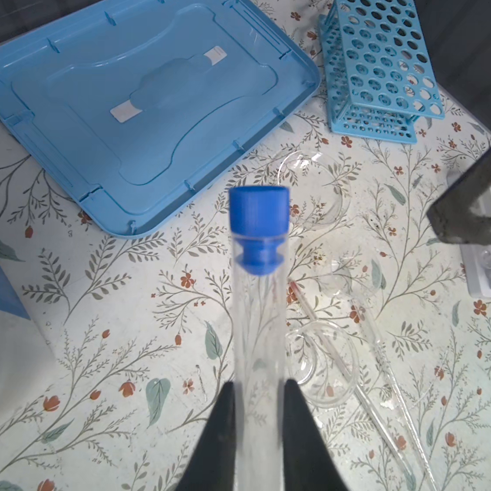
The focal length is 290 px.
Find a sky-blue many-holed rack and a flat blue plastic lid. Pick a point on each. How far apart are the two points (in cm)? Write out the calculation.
Sky-blue many-holed rack: at (378, 56), depth ≈ 37.0 cm
Flat blue plastic lid: at (130, 83), depth ≈ 33.6 cm
Difference in the image plane ≈ 30.2 cm
Depth difference = 37.0 - 33.6 = 3.4 cm
Distance = sqrt(difference in the image plane^2 + depth difference^2) = sqrt(30.2^2 + 3.4^2) = 30.4 cm
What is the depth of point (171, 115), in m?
0.334
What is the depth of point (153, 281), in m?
0.278
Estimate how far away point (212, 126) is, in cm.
34.2
